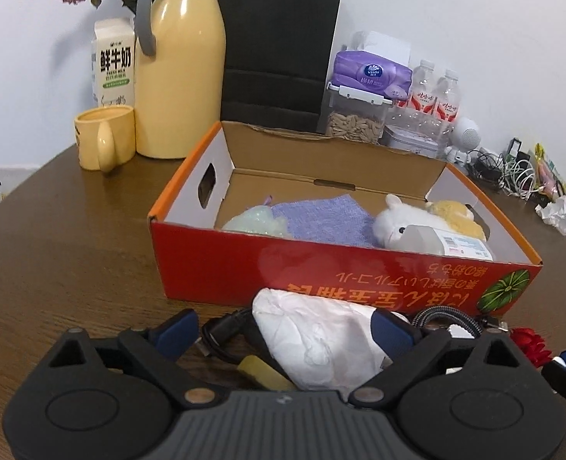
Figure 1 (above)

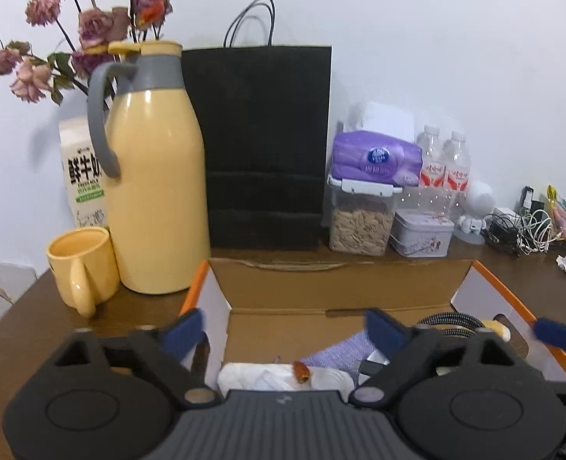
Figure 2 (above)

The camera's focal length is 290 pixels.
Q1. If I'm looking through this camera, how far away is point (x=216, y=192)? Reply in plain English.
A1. Roughly 45.0 centimeters from the viewpoint.

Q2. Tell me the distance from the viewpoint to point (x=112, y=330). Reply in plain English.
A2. The depth is 27.5 centimeters.

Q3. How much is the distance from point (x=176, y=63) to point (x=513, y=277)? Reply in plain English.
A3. Somewhere around 63.5 centimeters.

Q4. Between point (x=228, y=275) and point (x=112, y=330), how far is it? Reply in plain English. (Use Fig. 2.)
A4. approx 15.5 centimeters

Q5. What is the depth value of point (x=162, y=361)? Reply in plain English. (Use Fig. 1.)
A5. That's 7.1 centimeters.

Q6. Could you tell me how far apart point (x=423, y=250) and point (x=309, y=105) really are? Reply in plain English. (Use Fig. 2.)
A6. Looks like 30.8 centimeters.

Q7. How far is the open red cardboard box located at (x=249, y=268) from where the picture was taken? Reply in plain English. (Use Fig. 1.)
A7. Around 17.8 centimeters.

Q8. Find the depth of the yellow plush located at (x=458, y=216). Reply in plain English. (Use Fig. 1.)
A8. I'd estimate 25.3 centimeters.

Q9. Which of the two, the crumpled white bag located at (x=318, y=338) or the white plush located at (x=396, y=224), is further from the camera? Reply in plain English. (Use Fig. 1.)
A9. The white plush is further away.

